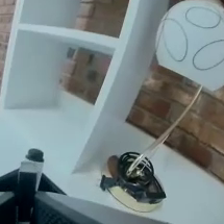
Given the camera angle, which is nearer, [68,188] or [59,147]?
[68,188]

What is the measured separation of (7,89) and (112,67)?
292mm

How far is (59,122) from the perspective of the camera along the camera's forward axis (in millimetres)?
466

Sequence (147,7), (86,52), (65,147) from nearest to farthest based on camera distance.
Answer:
(147,7), (65,147), (86,52)

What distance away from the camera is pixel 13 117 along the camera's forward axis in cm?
36.6

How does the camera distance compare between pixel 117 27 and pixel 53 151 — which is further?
pixel 117 27

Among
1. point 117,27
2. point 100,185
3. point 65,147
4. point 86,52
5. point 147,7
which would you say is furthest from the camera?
point 86,52

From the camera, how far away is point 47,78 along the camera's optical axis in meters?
0.486

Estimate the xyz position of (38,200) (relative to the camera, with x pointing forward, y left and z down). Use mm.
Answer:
(85, 41, 58)

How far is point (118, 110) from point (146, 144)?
17.8 centimetres

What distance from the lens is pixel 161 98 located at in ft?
1.736

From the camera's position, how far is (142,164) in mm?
362

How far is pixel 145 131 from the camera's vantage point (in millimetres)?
554

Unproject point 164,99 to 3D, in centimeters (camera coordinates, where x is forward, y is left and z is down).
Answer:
(52.5, -15.9, -3.7)

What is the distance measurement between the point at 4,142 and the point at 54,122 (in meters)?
0.188

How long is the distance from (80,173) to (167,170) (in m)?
0.258

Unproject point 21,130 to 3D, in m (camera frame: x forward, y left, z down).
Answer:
(0.338, 0.214, 0.047)

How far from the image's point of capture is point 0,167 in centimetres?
21.5

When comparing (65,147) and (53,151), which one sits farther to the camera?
(65,147)

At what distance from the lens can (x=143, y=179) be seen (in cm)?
34.0

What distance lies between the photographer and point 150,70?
52.9 centimetres

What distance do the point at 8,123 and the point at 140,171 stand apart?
1.099ft

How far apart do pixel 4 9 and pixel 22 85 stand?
2.514 feet
